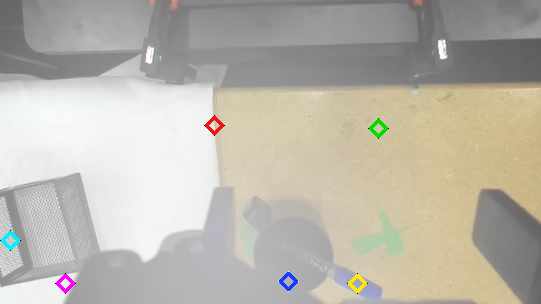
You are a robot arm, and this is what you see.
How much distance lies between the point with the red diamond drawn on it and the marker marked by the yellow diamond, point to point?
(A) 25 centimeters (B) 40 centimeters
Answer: A
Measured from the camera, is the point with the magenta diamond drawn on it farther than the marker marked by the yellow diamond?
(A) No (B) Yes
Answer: B
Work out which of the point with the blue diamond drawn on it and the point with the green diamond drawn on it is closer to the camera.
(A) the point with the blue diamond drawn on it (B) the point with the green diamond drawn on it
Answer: A
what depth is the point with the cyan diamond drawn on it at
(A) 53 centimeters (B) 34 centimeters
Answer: A
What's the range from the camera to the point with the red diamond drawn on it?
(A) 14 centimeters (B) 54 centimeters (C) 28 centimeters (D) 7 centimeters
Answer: B
